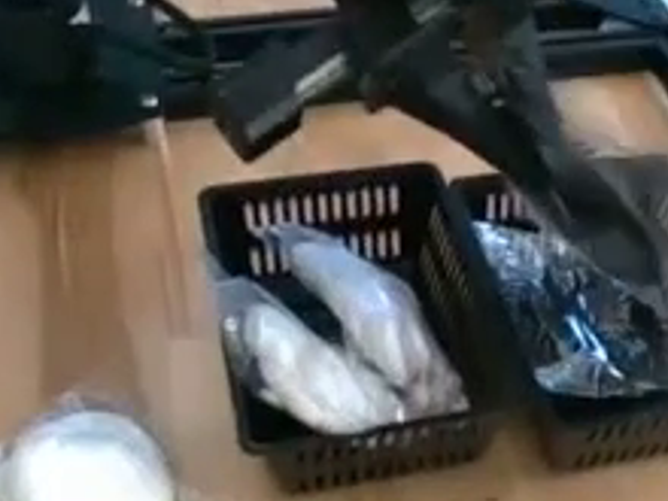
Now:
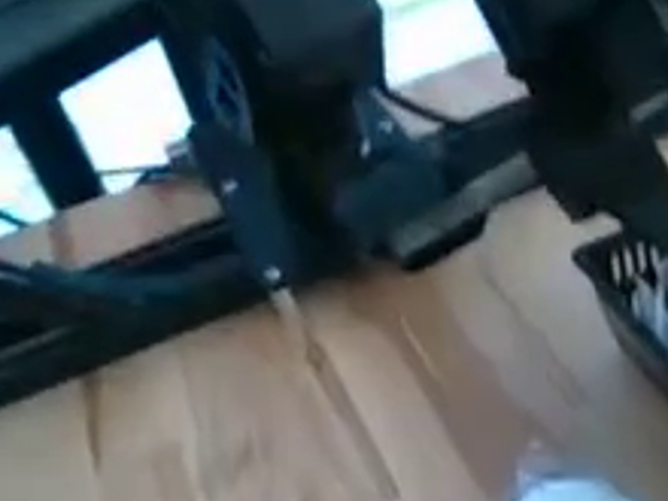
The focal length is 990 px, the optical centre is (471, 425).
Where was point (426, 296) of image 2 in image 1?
[97, 188]
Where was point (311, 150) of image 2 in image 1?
[6, 5]
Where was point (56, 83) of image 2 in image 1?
out of view
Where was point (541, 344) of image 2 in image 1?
[177, 271]
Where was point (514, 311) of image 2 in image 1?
[171, 230]
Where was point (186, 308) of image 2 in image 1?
out of view
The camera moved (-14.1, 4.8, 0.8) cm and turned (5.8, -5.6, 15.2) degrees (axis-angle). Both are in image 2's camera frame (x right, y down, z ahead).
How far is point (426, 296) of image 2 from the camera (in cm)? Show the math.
Match in image 1: (97, 188)
Lens distortion: small
Without the rotation = (97, 188) rotated by (-5.8, 5.6, -15.2) degrees = (174, 385)
Shift in x = 174 - 426 = -252 px
Pixels from centre = 174 - 471 = -297 px
Depth = (focal length * move right - pixels from centre * move ahead) / shift = (990 * (-14.1) - (-297) * 0.8) / (-252) = (-13959 - (-237.6)) / (-252) = -13721.4 / (-252) = 54.4 cm
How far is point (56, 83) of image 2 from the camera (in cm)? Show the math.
Match in image 1: out of view, so can't triangulate
Depth ~ 76.7 cm
